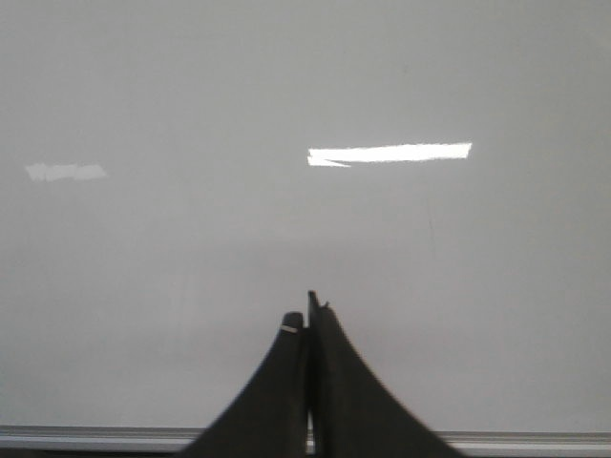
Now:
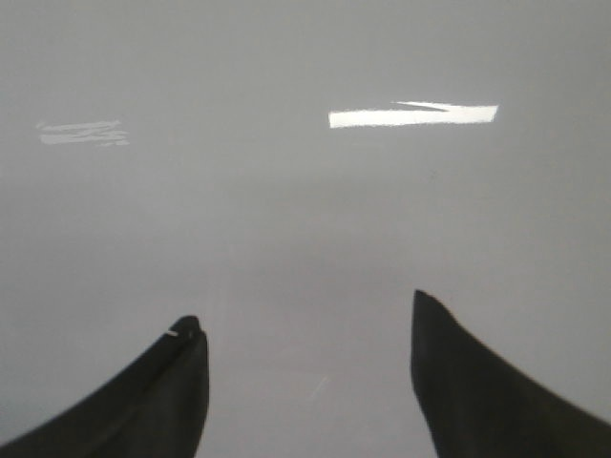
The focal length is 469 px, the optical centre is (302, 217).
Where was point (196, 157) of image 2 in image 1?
[145, 60]
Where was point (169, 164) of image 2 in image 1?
[116, 68]
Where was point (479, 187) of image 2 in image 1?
[451, 82]
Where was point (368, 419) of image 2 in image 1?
hidden
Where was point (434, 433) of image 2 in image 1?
on the gripper
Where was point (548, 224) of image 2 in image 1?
[525, 120]
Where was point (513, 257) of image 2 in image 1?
[489, 158]
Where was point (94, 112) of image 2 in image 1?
[37, 15]
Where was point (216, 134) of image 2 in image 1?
[167, 33]
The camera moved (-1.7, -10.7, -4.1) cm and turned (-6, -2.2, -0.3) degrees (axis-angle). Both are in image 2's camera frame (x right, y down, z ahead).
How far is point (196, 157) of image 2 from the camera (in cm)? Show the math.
In image 1: (145, 60)
Lens distortion: small
Without the rotation = (145, 60) rotated by (6, 2.2, 0.3) degrees = (160, 5)
Shift in y = 5 - 157 = -152 px
Pixels from centre = 5 - 217 = -212 px
Depth = (focal length × move down - pixels from centre × move ahead) / shift = (469 × (-10.7) - (-212) × (-4.1)) / (-152) = (-5018.3 - 869.2) / (-152) = -5887.5 / (-152) = 38.7 cm
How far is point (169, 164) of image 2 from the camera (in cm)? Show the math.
In image 1: (116, 68)
Lens distortion: small
Without the rotation = (116, 68) rotated by (6, 2.2, 0.3) degrees = (131, 14)
Shift in y = 14 - 164 = -150 px
Pixels from centre = 14 - 217 = -203 px
Depth = (focal length × move down - pixels from centre × move ahead) / shift = (469 × (-10.7) - (-203) × (-4.1)) / (-150) = (-5018.3 - 832.3) / (-150) = -5850.6 / (-150) = 39.0 cm
